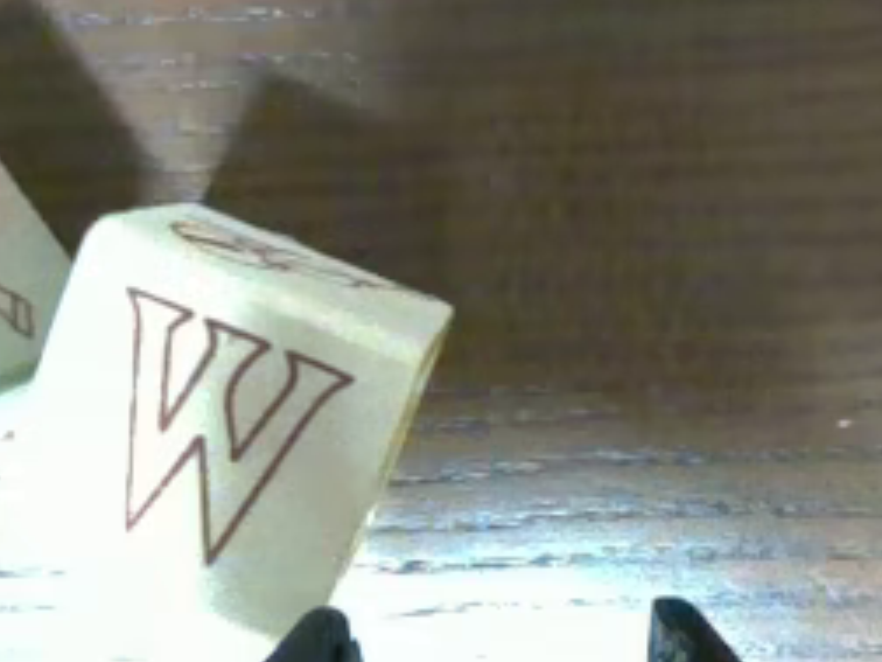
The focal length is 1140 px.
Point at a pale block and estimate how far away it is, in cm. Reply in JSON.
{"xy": [236, 362], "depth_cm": 9.6}
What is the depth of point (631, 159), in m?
0.12
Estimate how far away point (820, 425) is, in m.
0.12
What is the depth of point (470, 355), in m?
0.12
